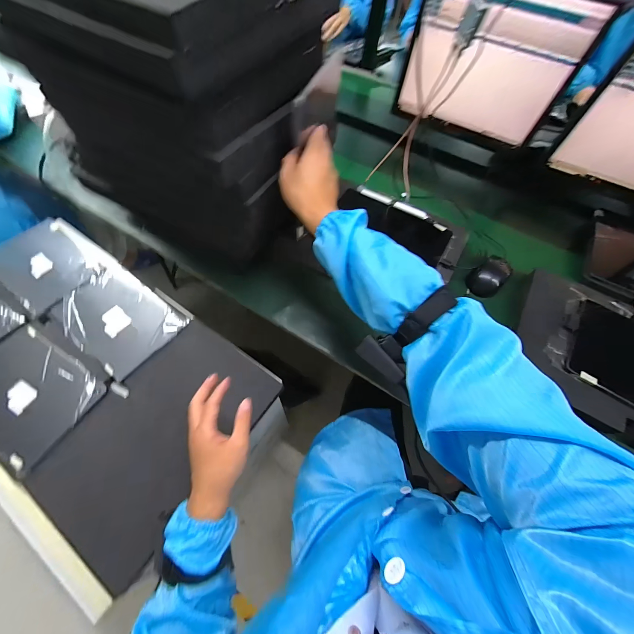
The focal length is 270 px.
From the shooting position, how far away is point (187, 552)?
0.320m

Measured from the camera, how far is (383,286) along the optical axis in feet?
1.060

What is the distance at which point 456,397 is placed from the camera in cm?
25.5

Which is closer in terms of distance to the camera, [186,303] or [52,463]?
[52,463]

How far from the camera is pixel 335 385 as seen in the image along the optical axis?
115.8 cm

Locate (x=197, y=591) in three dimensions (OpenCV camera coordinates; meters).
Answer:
(-0.141, 0.324, 0.324)

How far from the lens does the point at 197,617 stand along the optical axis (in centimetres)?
31.3

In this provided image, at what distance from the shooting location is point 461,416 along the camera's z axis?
0.246m

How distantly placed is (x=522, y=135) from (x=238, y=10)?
0.712 metres

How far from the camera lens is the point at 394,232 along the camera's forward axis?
701mm

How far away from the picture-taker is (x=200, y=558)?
0.323 metres

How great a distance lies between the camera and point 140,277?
1347mm

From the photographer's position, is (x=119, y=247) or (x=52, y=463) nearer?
(x=52, y=463)

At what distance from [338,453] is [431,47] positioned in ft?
2.908

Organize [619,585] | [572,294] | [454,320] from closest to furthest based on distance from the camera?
[619,585]
[454,320]
[572,294]

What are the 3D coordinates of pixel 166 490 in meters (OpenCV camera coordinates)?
(-0.266, 0.307, 0.485)

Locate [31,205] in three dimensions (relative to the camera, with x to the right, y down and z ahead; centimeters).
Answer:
(-90.6, -35.2, 87.1)

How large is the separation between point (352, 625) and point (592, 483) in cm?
20.6

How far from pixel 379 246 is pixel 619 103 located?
60.9 centimetres

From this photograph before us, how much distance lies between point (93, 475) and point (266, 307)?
41.5 centimetres

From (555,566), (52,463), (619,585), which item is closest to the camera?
(619,585)

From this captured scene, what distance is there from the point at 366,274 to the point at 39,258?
78.7cm

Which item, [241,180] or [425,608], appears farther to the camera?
[241,180]
